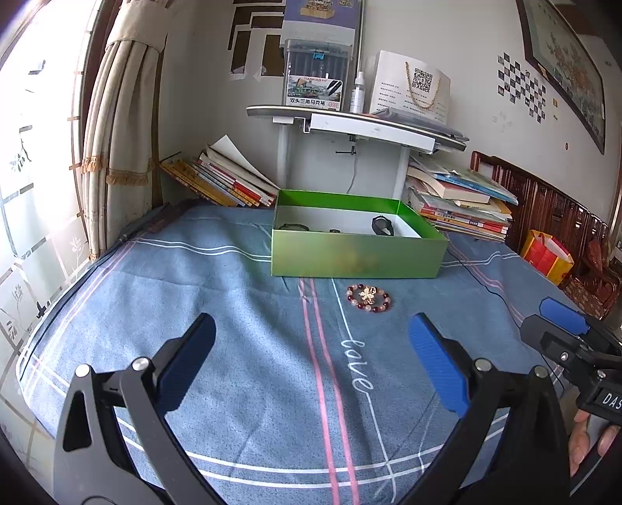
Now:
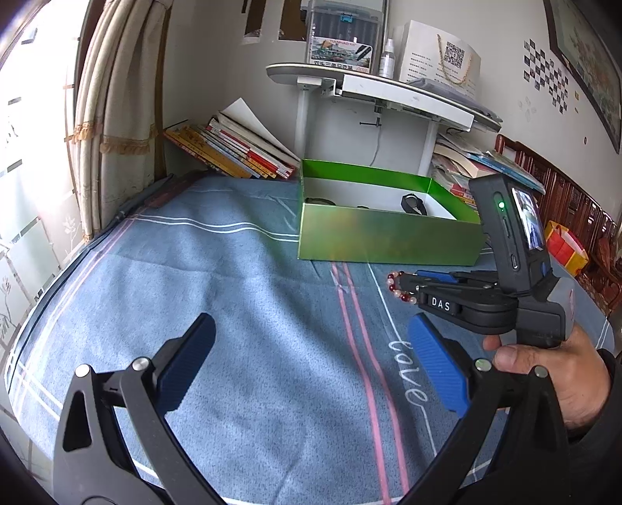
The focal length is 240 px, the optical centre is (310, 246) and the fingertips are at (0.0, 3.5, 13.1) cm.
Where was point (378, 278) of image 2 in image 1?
[339, 290]
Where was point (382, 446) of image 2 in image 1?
[327, 421]
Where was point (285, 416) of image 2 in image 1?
[251, 392]
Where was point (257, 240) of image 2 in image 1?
[238, 260]
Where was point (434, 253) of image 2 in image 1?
[396, 268]
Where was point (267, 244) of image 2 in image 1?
[246, 263]
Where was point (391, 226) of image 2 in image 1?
[356, 247]
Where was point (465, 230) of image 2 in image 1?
[428, 246]
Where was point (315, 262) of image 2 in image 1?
[286, 278]
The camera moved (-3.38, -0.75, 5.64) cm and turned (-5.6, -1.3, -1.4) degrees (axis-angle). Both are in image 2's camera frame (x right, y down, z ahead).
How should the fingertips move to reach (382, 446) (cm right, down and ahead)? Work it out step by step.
Same point in image 1: (327, 421)
Lens distortion: too large to triangulate
Depth by eye ≈ 11.5 cm
Right of the camera ≈ 4.9 cm
Down from the camera ≈ 13.7 cm
From the fingertips = (right, down, depth) − fingertips = (4.9, 13.7, 11.5) − (0.0, 3.5, 13.1) = (4.9, 10.2, -1.6) cm
Between the fingers? no
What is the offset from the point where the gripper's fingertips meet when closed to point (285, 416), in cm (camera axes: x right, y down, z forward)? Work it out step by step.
Same point in image 1: (251, 392)
Lens distortion: too large to triangulate
Depth by eye ≈ 13.3 cm
Right of the camera ≈ -1.7 cm
Down from the camera ≈ 11.7 cm
From the fingertips = (right, down, depth) − fingertips = (-1.7, 11.7, 13.3) − (0.0, 3.5, 13.1) = (-1.7, 8.2, 0.2) cm
Between the fingers? no
